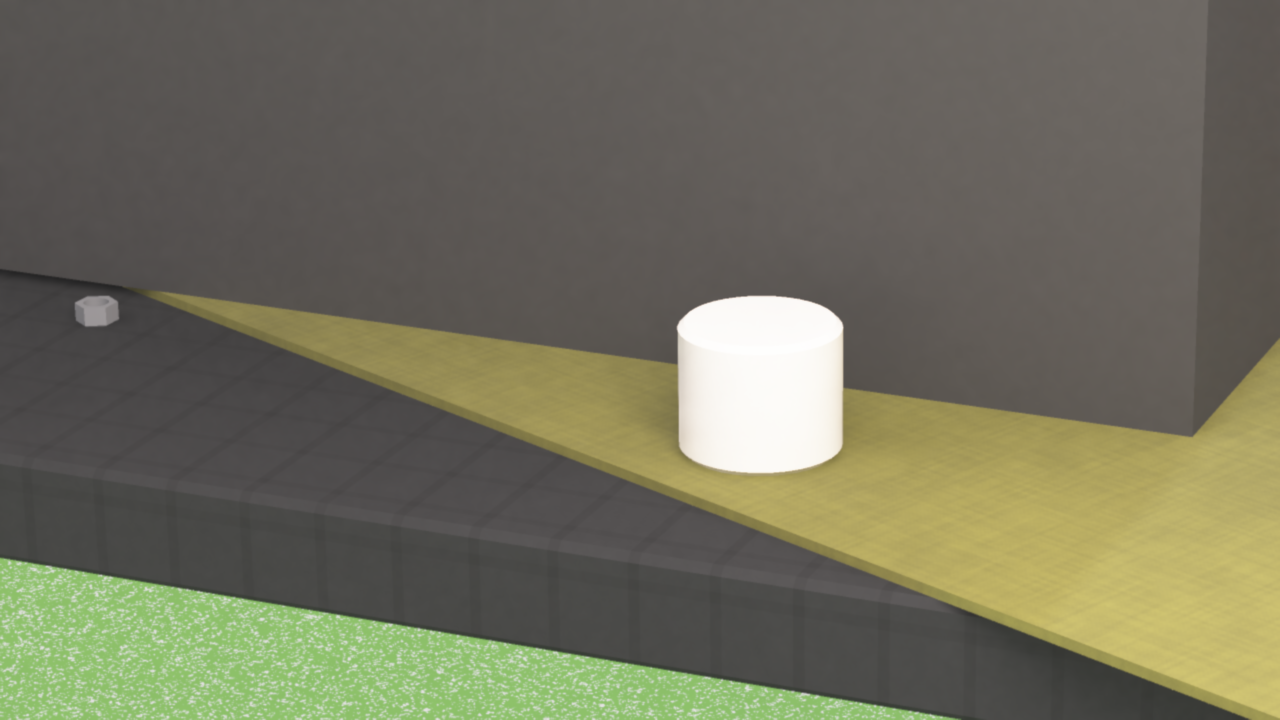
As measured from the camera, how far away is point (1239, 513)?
840 millimetres

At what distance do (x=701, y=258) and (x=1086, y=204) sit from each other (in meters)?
0.101

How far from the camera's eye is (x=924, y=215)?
2.939ft

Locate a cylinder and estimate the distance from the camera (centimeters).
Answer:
(760, 385), 85.7 centimeters

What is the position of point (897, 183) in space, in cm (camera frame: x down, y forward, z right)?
(-4.2, 89.6, 6.1)

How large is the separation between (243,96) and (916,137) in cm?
18.4

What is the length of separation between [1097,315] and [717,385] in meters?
0.094

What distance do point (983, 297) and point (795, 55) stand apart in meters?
0.073

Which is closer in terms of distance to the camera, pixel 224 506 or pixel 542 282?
pixel 224 506

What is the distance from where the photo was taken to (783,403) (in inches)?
33.81

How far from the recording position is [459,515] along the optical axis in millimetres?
853

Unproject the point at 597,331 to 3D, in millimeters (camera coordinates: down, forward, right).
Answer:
(-7, 944, -11)

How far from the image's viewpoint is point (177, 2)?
0.966m

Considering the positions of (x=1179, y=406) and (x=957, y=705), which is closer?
(x=957, y=705)

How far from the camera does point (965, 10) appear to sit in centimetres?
87.5

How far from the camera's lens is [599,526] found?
846 millimetres

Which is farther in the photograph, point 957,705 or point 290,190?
point 290,190

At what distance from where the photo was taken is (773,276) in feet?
3.012
